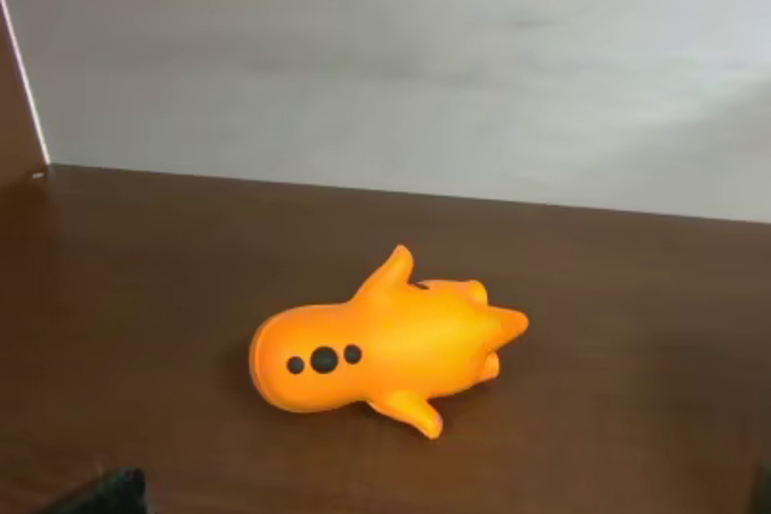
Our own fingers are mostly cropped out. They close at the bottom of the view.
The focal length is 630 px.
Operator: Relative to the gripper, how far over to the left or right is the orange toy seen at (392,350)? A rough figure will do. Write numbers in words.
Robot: Thirty-three millimetres to the left.
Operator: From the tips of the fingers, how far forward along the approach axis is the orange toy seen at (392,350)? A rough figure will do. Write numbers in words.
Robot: Two hundred two millimetres.
